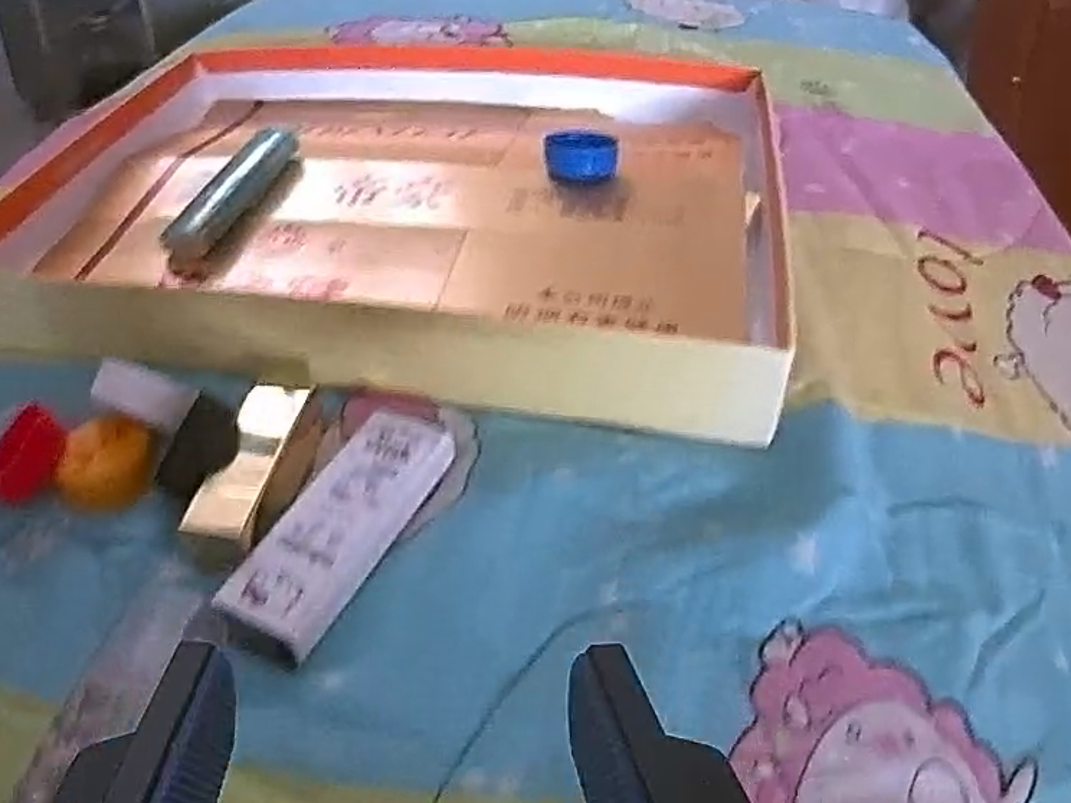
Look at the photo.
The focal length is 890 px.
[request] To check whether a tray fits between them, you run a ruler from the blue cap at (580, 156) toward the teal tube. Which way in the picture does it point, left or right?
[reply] left
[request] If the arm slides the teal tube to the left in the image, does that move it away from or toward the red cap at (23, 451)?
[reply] toward
